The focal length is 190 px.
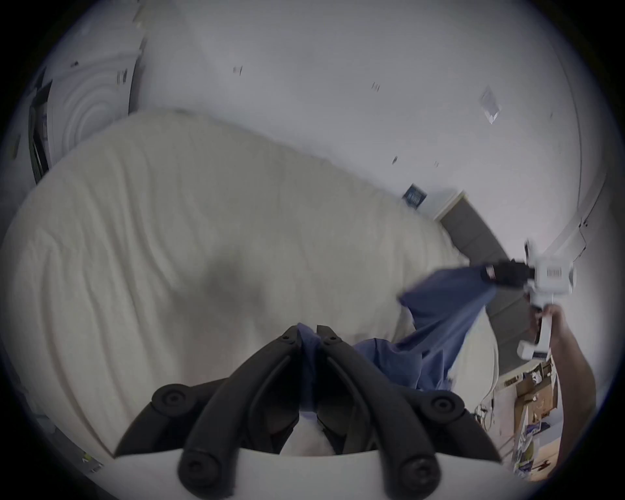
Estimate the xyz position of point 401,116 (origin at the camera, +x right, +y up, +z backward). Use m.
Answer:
(0.472, 0.716, -0.738)

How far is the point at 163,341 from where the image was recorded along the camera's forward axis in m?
0.173

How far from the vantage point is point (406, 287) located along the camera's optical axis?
0.489 m

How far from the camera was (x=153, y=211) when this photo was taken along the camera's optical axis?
26.2cm

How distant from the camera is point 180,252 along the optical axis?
25.5 centimetres

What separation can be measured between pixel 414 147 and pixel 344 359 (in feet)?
3.887

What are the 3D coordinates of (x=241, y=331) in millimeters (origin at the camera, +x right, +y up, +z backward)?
(-104, -117, -239)

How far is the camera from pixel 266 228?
0.377 metres

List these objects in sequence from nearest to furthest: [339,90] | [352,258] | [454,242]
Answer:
[352,258], [339,90], [454,242]

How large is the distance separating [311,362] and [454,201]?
1.470m

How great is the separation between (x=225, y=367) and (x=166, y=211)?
0.296 metres

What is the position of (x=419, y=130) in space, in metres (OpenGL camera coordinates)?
(0.602, 0.683, -0.784)

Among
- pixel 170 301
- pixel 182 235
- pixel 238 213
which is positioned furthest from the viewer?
pixel 238 213

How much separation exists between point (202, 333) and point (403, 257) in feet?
1.977

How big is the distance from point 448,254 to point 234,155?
43.22 inches

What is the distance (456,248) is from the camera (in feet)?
3.126

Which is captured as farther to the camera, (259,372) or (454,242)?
(454,242)

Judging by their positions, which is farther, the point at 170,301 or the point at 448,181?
the point at 448,181

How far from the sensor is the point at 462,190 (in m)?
1.054

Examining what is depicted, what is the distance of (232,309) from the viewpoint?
0.251 m

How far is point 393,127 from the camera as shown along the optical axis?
2.590 ft

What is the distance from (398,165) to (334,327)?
3.411 feet

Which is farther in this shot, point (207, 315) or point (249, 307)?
point (249, 307)
